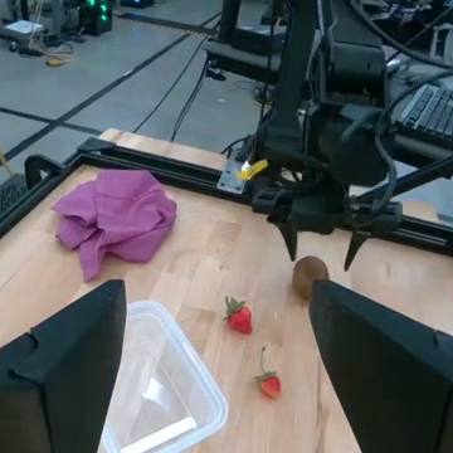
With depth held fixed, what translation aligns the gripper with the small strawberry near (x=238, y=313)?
Right: 5.9 cm, down: 22.8 cm

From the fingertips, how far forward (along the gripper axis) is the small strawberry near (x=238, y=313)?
36.5 cm

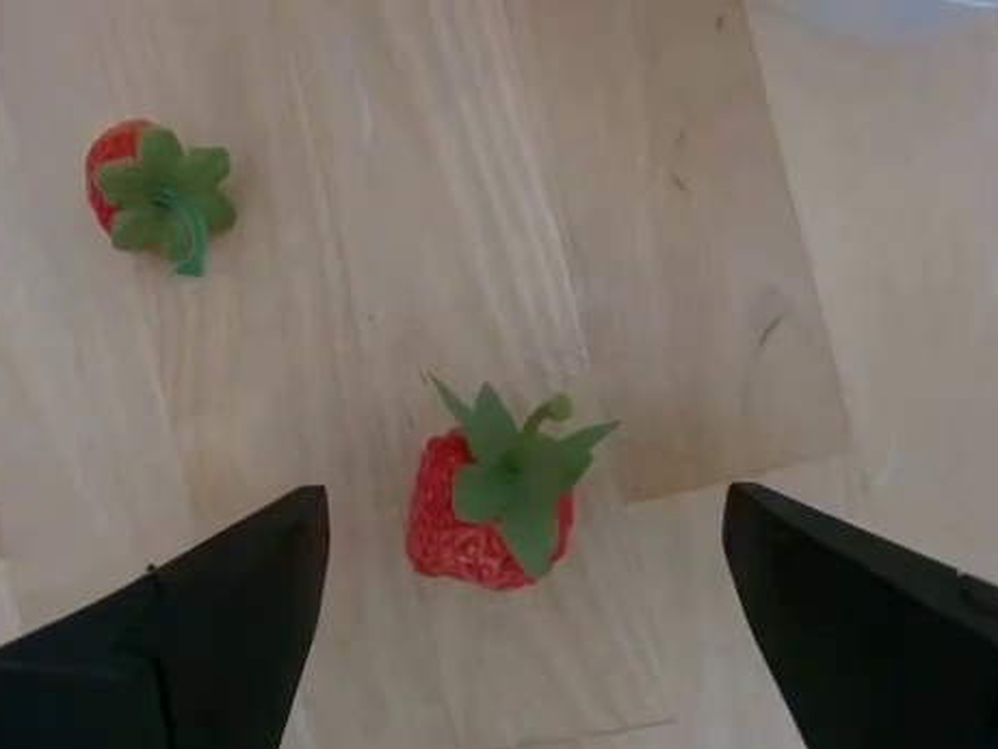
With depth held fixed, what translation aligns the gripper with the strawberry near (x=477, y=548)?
Left: 0.7 cm, down: 1.6 cm

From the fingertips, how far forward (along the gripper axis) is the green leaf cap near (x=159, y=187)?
5.3 cm

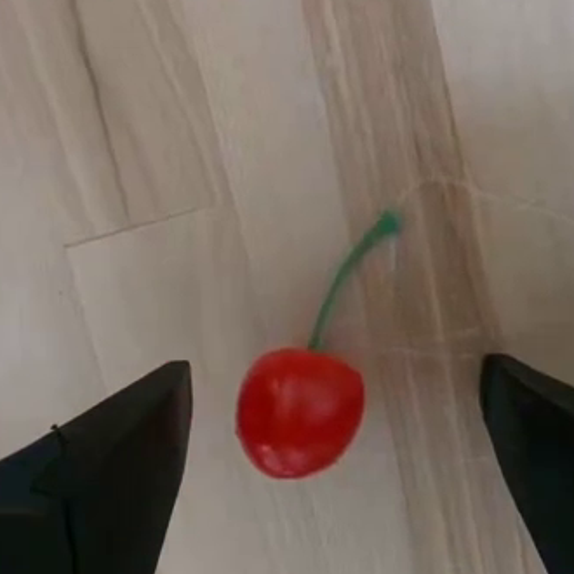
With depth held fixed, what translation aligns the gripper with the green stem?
Right: 0.8 cm, up: 3.0 cm

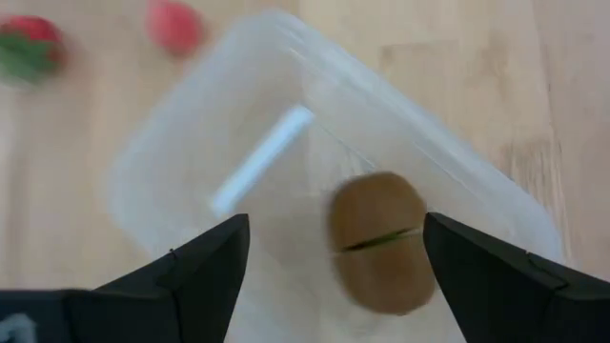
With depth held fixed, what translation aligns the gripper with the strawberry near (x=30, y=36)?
Left: 17.9 cm, up: 6.8 cm

